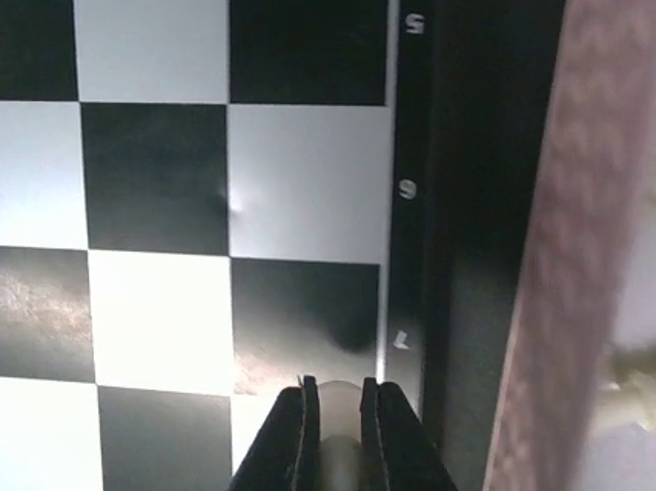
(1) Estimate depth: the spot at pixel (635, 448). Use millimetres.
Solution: approximately 140 mm
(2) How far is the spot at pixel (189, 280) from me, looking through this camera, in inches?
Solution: approximately 5.0 in
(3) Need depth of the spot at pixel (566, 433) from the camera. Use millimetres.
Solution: approximately 93 mm
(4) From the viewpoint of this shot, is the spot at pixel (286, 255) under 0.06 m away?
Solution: no
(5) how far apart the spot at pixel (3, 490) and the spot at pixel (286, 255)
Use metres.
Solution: approximately 0.092 m
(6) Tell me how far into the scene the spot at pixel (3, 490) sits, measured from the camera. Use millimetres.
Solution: approximately 146 mm
